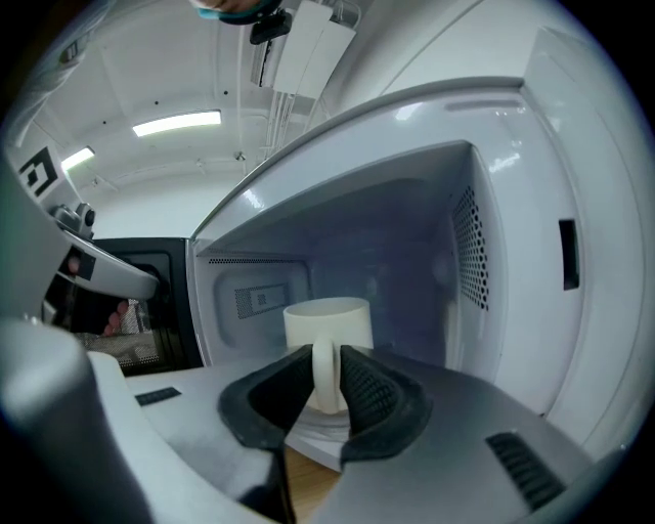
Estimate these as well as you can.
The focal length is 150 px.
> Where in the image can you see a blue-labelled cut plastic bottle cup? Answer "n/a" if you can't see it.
n/a
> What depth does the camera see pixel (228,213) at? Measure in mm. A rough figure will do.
Roughly 110 millimeters.
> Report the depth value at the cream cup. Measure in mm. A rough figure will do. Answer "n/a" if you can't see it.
Roughly 108 millimeters.
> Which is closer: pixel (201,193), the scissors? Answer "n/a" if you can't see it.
n/a
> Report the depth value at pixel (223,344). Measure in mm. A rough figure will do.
Roughly 192 millimeters.
